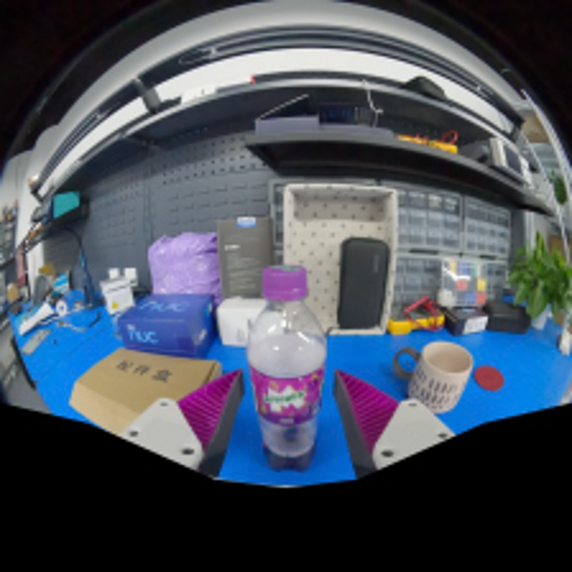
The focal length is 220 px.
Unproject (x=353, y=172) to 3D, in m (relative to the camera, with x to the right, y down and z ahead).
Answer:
(0.219, -0.369, 0.643)

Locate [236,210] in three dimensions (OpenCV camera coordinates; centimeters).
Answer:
(-17.4, -25.6, 72.8)

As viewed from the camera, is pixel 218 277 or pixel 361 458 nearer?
pixel 361 458

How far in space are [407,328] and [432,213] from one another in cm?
32.3

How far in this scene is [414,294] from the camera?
0.570 m

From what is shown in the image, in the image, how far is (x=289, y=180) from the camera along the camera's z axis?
0.521m

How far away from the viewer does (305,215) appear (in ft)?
1.731

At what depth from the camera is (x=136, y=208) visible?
0.766 meters

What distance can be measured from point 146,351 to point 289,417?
1.262 feet

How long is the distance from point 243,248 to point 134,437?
0.489 m

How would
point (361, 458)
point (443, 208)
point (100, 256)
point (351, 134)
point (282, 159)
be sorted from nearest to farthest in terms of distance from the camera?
point (361, 458) → point (351, 134) → point (443, 208) → point (282, 159) → point (100, 256)

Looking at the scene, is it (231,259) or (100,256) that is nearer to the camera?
(231,259)

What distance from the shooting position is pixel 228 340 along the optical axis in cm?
49.1

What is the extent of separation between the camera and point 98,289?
36.53 inches

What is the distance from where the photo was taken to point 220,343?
0.503 meters

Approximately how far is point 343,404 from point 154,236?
0.930m

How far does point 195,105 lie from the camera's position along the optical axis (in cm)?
45.6

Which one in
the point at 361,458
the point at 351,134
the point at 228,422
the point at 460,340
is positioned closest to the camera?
the point at 361,458

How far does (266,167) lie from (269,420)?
2.364 feet

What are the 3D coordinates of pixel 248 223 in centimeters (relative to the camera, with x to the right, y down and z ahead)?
(-8.9, -14.6, 51.0)

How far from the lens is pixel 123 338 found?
384 mm

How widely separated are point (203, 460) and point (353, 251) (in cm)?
46.0

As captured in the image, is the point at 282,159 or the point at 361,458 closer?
the point at 361,458
